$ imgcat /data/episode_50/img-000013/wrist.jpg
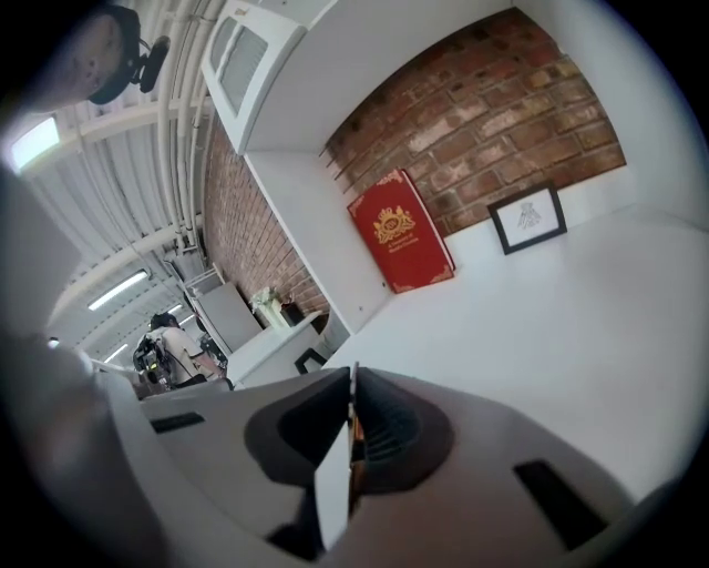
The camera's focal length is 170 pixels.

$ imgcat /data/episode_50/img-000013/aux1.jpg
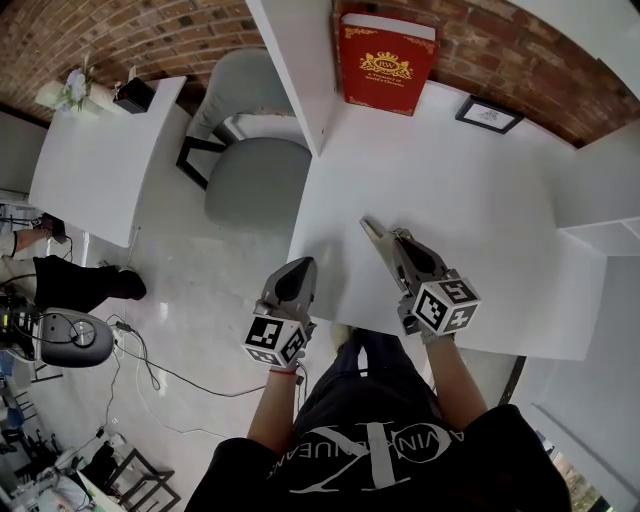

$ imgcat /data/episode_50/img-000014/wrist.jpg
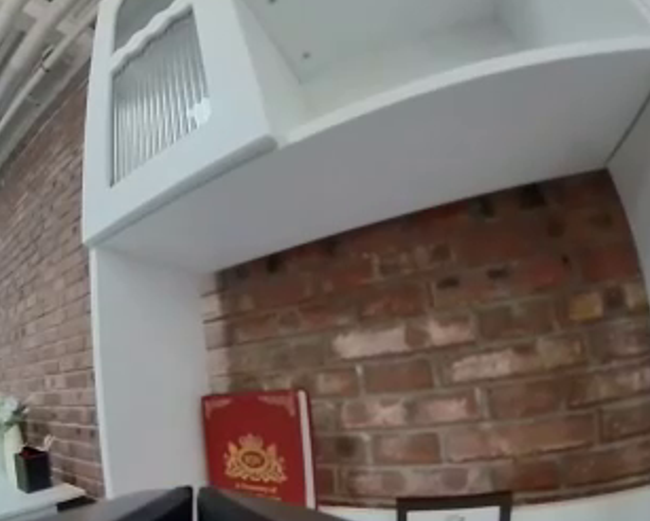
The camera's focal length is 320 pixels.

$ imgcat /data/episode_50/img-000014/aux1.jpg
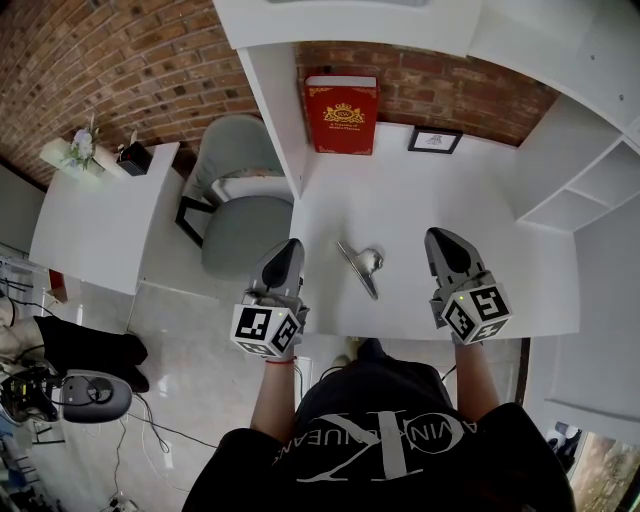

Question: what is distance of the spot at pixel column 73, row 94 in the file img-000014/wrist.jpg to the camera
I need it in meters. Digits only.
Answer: 1.168

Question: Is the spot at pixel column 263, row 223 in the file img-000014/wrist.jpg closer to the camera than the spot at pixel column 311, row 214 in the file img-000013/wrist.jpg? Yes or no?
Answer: No.

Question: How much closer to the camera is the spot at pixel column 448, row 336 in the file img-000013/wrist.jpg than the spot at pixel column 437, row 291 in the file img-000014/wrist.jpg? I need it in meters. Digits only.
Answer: 0.331

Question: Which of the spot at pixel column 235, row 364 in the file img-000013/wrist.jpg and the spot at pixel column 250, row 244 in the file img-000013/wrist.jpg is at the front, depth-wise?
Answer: spot at pixel column 235, row 364 in the file img-000013/wrist.jpg

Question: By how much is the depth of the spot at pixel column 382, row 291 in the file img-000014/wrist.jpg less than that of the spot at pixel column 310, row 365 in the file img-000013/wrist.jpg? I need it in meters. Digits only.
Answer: 0.211

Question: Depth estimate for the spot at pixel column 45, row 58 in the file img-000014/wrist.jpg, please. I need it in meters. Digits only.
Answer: 1.070

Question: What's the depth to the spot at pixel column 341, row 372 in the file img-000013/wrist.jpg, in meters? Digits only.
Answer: 0.102

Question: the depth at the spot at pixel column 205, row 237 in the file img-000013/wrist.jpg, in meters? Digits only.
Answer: 2.217

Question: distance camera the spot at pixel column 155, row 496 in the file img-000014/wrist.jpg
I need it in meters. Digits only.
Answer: 0.075

